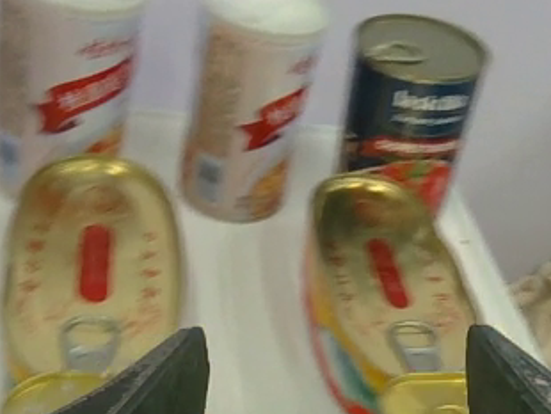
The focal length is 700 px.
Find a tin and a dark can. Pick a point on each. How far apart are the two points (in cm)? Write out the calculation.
Tin: pixel (265, 22), depth ≈ 32.9 cm
Dark can: pixel (418, 64), depth ≈ 36.7 cm
Offset in the image plane ≈ 7.7 cm
Depth offset = 36.7 - 32.9 = 3.8 cm
Straight-line distance = √(offset in the image plane² + depth offset²) = √(7.7² + 3.8²) = 8.6 cm
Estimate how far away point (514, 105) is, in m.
0.695
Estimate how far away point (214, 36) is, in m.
0.332
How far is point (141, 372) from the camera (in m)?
0.114
